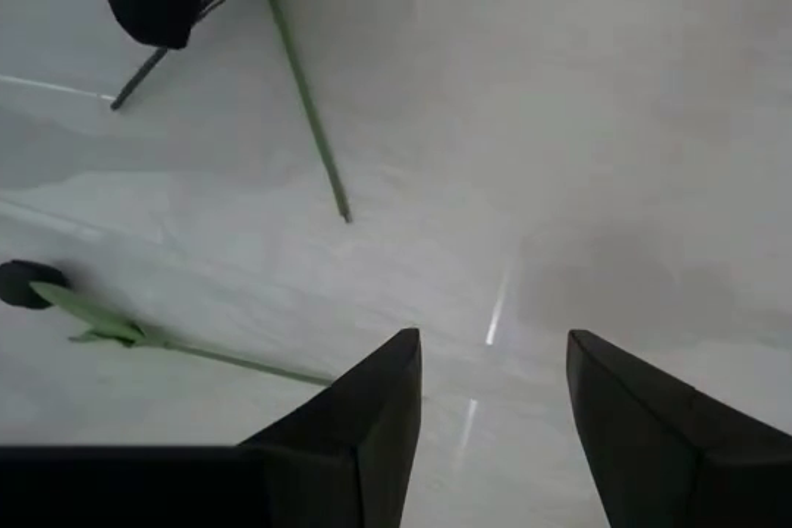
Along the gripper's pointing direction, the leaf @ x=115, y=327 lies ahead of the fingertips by 7.8 inches.
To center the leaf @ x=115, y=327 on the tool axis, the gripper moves 9.7 inches to the left and 3.9 inches down.
